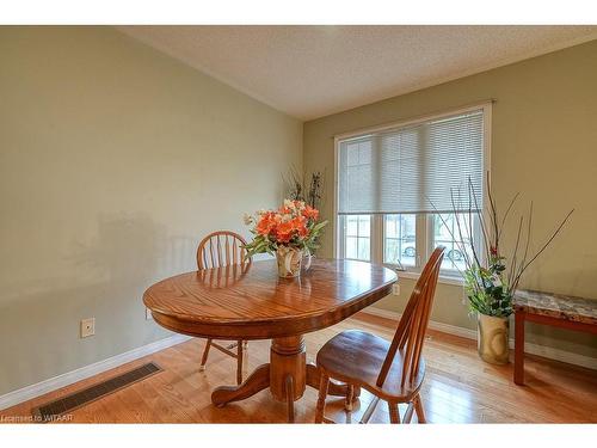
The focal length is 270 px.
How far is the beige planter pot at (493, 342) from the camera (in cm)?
196.0
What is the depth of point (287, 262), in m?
1.412
